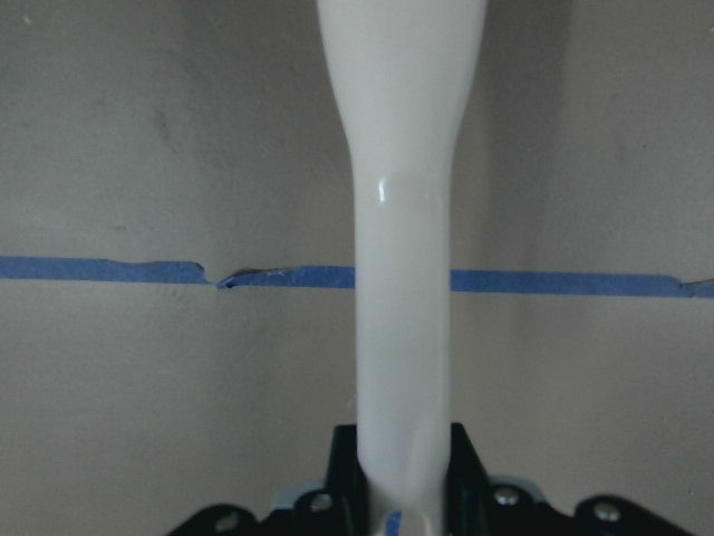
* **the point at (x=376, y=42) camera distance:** 5 in
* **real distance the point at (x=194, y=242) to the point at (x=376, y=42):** 5 in
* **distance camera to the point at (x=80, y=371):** 9 in
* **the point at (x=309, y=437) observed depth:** 10 in
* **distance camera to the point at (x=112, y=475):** 10 in
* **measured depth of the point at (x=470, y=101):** 7 in
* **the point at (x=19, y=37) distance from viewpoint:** 7 in
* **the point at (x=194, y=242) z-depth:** 8 in
